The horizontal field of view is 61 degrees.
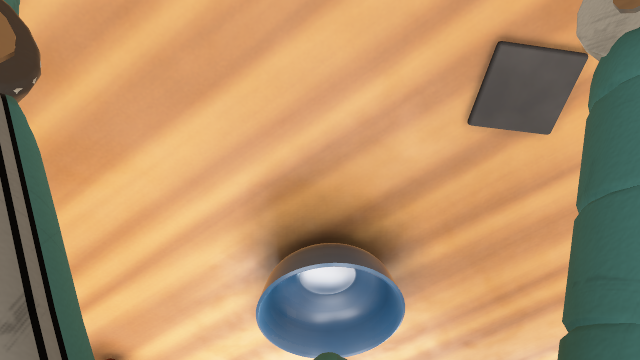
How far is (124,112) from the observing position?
1.106ft

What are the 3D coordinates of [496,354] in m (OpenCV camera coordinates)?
(0.169, 0.167, 0.515)

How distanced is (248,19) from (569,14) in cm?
18.4

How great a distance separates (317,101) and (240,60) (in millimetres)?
54

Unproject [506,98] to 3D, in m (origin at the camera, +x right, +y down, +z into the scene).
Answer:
(0.117, -0.051, 0.337)

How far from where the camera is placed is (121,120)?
34.0cm

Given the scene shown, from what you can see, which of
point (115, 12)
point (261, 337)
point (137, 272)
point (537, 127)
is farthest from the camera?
point (261, 337)

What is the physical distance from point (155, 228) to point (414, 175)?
0.193 meters

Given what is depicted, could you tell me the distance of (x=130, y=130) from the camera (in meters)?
0.345

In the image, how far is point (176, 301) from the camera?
44.8 cm

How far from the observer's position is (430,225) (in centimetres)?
40.8

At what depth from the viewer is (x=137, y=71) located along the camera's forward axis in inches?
12.62

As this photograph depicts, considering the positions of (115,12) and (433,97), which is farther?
(433,97)

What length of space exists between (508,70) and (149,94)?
0.718 feet

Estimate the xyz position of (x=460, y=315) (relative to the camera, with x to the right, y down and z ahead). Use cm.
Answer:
(12.4, 12.0, 47.6)

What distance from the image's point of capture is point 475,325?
0.486m

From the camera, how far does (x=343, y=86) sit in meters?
0.333

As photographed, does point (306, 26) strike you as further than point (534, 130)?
No

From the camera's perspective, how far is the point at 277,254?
16.51 inches

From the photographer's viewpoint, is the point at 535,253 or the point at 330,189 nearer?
the point at 330,189

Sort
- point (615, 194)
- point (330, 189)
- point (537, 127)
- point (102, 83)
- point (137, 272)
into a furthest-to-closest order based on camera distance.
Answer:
point (137, 272)
point (330, 189)
point (537, 127)
point (102, 83)
point (615, 194)

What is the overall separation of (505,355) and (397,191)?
24.0 cm

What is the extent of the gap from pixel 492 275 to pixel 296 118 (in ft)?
0.725
